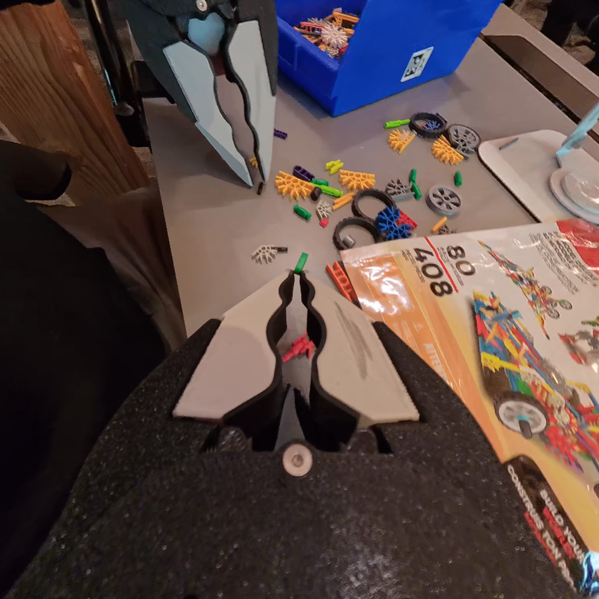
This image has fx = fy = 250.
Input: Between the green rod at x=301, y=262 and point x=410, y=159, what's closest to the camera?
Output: green rod at x=301, y=262
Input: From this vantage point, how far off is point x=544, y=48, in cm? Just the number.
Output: 47.7
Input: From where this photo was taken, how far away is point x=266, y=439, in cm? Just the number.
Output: 15.7
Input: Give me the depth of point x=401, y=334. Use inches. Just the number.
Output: 7.1
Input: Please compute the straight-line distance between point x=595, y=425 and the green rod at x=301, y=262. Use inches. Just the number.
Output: 9.4
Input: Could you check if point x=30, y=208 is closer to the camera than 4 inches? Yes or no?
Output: no
